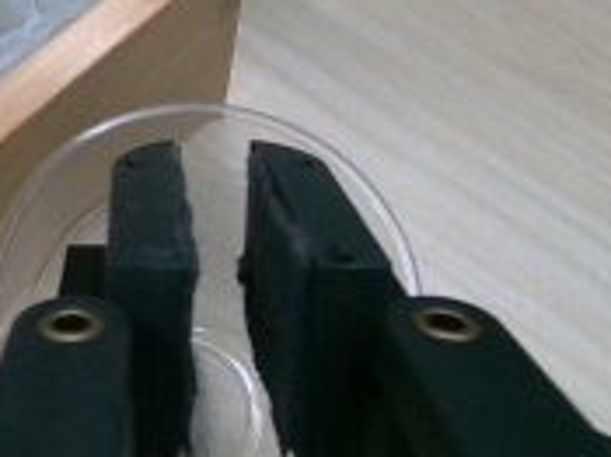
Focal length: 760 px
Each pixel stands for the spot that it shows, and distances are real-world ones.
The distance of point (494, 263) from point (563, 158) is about 47 millimeters.
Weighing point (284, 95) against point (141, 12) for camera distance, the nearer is point (141, 12).
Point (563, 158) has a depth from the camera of 262 millimeters.
